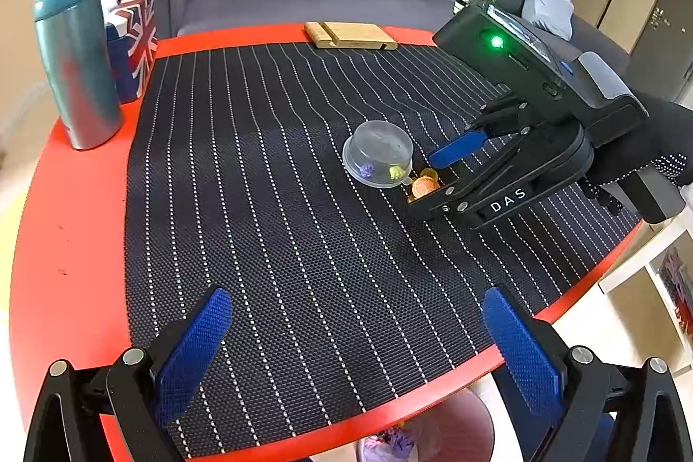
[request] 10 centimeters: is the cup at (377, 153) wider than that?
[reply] nope
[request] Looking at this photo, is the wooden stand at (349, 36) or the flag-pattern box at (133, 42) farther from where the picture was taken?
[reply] the wooden stand
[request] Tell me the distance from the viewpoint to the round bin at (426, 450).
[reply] Somewhere near 44.9 centimeters.
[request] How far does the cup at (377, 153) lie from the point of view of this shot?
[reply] About 24.1 centimeters.
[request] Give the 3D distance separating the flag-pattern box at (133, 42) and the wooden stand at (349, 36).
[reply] 29.7 centimeters
